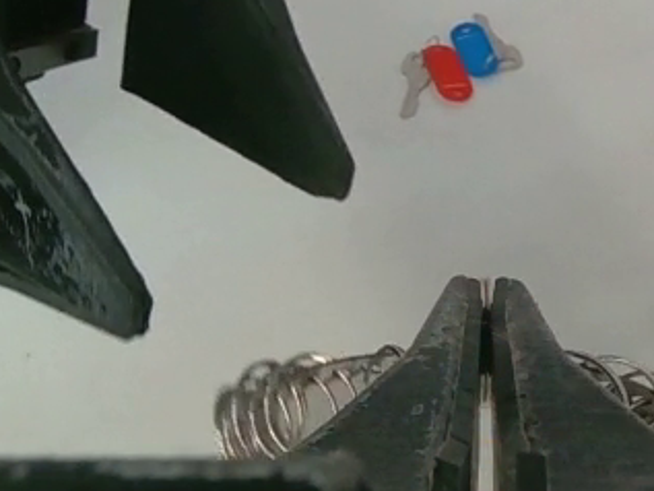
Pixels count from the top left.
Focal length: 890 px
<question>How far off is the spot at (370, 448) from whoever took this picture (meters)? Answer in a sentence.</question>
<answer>In camera coordinates, the spot at (370, 448) has a depth of 0.081 m.</answer>
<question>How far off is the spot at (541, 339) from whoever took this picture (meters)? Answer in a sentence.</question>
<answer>In camera coordinates, the spot at (541, 339) has a depth of 0.111 m.</answer>
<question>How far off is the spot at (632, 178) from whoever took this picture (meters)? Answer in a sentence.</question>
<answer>In camera coordinates, the spot at (632, 178) has a depth of 0.481 m.</answer>
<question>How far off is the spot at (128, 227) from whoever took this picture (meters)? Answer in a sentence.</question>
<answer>In camera coordinates, the spot at (128, 227) has a depth of 0.494 m.</answer>
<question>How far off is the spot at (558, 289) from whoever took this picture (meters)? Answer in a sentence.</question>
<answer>In camera coordinates, the spot at (558, 289) has a depth of 0.447 m.</answer>
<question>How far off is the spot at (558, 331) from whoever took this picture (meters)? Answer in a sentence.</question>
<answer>In camera coordinates, the spot at (558, 331) has a depth of 0.434 m.</answer>
